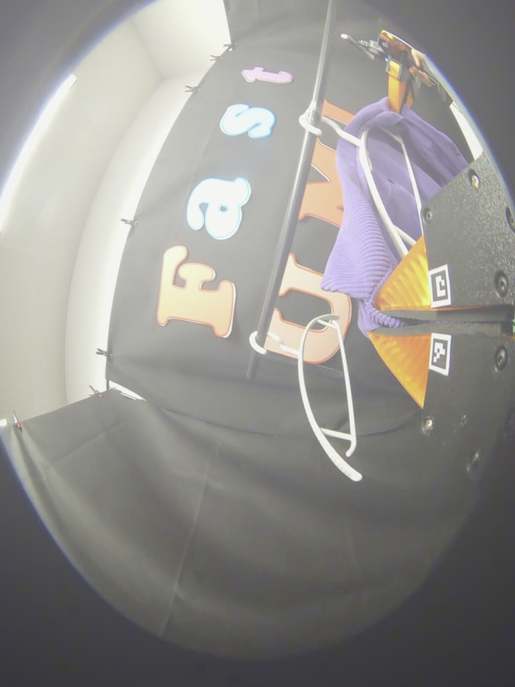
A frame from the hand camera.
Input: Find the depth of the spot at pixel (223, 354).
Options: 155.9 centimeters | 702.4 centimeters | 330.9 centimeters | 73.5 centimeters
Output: 73.5 centimeters
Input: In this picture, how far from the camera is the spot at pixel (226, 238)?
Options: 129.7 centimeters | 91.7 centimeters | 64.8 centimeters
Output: 64.8 centimeters
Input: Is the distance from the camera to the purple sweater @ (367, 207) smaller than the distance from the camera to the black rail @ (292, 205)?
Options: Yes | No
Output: Yes
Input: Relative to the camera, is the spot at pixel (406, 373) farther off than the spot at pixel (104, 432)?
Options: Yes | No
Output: No
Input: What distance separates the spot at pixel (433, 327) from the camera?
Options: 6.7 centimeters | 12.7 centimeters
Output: 6.7 centimeters
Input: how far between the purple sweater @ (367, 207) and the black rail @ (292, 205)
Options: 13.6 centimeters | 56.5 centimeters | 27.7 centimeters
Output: 13.6 centimeters
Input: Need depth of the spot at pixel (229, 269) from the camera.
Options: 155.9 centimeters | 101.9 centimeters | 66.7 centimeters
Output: 66.7 centimeters
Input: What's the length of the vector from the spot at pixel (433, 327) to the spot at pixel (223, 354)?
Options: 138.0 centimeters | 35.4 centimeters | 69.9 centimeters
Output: 69.9 centimeters
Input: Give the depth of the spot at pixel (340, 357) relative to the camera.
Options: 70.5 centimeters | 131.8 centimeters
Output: 70.5 centimeters
